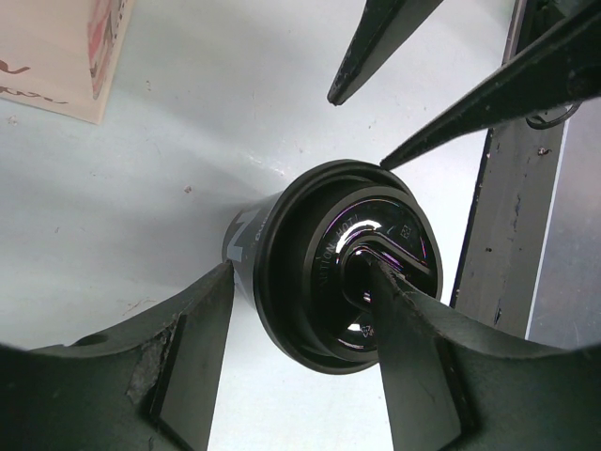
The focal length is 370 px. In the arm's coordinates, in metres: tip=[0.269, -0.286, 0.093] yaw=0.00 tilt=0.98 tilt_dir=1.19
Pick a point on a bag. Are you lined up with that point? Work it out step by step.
Bag: pixel (59, 44)
Where the gripper would land if lowered straight down: (299, 272)
Offset right in the picture: about -0.081 m
Offset up in the picture: about 0.071 m
Picture right, in the arm's axes = (cos(yaw), sin(yaw)) = (cos(0.00), sin(0.00)) = (1.000, 0.000)
Picture up, in the arm's axes = (-sin(yaw), cos(yaw)) = (0.000, 1.000)
Move = offset right * picture right + offset up * picture up = -0.081 * (1.000, 0.000) + 0.071 * (0.000, 1.000) = (-0.081, 0.071) m
Goal = tip + move = (0.269, -0.286) + (-0.081, 0.071) = (0.188, -0.215) m
Length of the move = sqrt((-0.081)^2 + 0.071^2) = 0.108 m
Lined up (within 0.02 m)? 0.108 >= 0.02, so no
